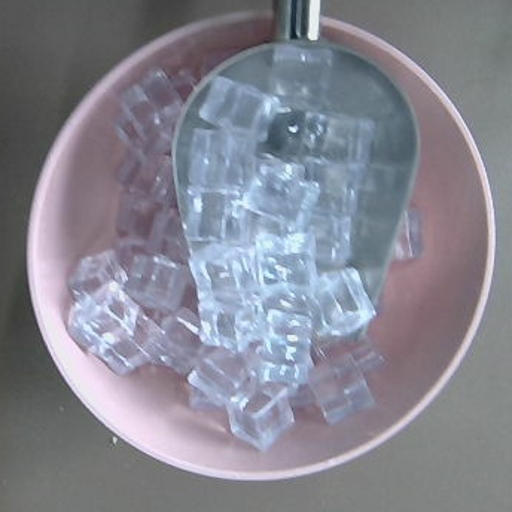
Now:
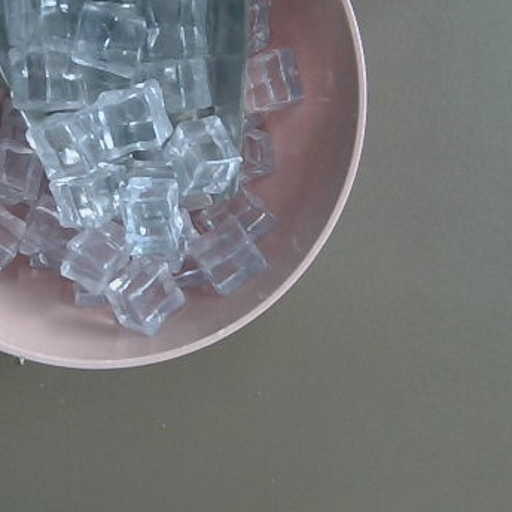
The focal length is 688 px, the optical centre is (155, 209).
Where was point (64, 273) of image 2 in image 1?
[191, 380]
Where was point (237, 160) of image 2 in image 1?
[370, 312]
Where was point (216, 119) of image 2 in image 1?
[354, 271]
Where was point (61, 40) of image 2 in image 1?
[235, 187]
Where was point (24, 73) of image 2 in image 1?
[198, 208]
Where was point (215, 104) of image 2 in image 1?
[354, 257]
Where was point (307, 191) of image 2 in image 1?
[417, 342]
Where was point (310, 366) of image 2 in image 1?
[372, 486]
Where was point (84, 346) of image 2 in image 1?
[204, 453]
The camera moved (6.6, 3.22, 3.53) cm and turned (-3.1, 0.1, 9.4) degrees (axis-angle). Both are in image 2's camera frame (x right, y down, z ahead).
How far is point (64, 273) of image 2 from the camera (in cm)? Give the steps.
Match in image 1: (191, 380)
Lens distortion: small
Without the rotation = (191, 380) rotated by (3.1, -0.1, -9.4) degrees = (213, 333)
Disparity in x = 213 - 64 = 149 px
Pixels from centre = 213 - 155 = 58 px
Depth = (focal length * move right - pixels from centre * move ahead) / disparity = (688 * 6.6 - 58 * 3.53) / 149 = (4540.8 - 204.74) / 149 = 4336.06 / 149 = 29.1 cm
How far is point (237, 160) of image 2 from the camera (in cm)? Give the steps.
Match in image 1: (370, 312)
Lens distortion: small
Without the rotation = (370, 312) rotated by (3.1, -0.1, -9.4) degrees = (378, 238)
Disparity in x = 378 - 237 = 141 px
Pixels from centre = 378 - 155 = 223 px
Depth = (focal length * move right - pixels from centre * move ahead) / disparity = (688 * 6.6 - 223 * 3.53) / 141 = (4540.8 - 787.19) / 141 = 3753.61 / 141 = 26.6 cm
